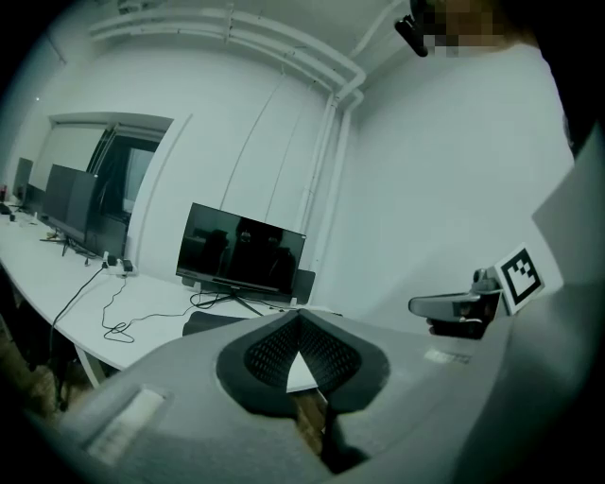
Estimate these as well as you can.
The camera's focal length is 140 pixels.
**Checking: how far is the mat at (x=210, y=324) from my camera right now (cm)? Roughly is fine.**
46 centimetres

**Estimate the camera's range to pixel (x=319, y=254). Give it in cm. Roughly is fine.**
104 centimetres

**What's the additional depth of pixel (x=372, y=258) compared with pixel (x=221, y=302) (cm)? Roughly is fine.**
24 centimetres

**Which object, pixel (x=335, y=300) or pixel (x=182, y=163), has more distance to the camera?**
pixel (x=335, y=300)

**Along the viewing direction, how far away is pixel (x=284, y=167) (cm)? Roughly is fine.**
100 centimetres

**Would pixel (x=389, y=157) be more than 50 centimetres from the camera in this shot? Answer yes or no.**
yes

